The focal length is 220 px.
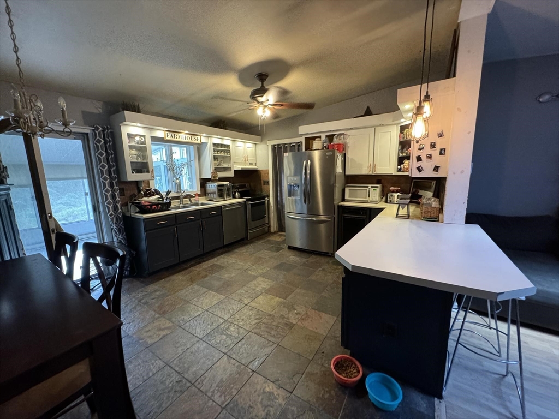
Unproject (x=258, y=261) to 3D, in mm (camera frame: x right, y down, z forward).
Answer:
(-339, 840, 3529)

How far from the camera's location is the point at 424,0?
1.81m

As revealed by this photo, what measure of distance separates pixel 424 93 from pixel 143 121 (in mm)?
3313

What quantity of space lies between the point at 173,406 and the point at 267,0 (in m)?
2.89

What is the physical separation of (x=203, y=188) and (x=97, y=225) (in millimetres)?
1765

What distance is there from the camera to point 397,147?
3385mm

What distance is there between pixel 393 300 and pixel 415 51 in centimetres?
285

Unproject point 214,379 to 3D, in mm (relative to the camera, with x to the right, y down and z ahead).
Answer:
(-454, 1195, 1538)

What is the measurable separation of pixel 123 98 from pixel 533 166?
5.03 meters

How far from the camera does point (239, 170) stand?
5078 millimetres

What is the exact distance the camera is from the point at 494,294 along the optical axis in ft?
3.05

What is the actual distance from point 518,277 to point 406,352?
0.76 m

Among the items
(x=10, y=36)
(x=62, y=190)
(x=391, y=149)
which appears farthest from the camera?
(x=391, y=149)

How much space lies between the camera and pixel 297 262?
3.48m

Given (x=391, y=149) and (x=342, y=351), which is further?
(x=391, y=149)

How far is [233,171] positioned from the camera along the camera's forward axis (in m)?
4.63

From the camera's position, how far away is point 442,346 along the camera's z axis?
1.29m

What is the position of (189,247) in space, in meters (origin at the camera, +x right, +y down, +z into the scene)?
(-1.42, 0.60, 3.46)

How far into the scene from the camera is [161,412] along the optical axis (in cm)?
133

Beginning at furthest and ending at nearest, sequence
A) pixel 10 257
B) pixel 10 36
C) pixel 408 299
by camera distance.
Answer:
pixel 10 257 → pixel 10 36 → pixel 408 299

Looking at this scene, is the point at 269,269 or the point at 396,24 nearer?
the point at 396,24

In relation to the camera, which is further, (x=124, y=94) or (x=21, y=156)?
(x=124, y=94)

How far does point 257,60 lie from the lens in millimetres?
2465
